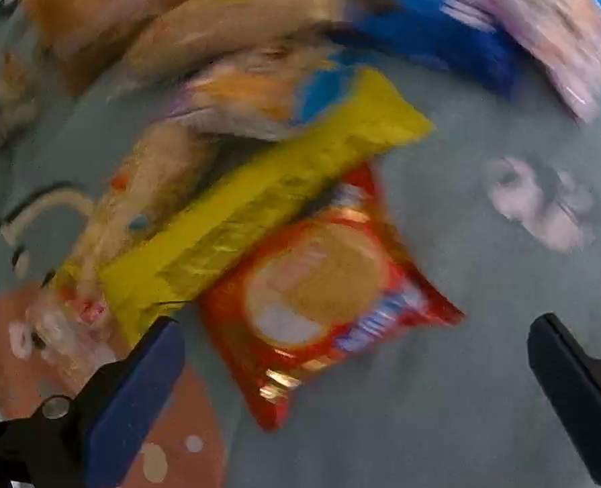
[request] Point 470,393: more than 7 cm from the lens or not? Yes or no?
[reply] Yes
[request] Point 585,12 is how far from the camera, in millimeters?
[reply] 124 mm or so.
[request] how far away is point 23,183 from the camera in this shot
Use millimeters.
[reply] Its depth is about 186 mm.
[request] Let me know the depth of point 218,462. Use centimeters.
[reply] Estimated at 14.0 cm.
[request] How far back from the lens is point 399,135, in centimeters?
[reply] 14.3 cm.
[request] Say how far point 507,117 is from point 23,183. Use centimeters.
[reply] Close to 23.8 cm.
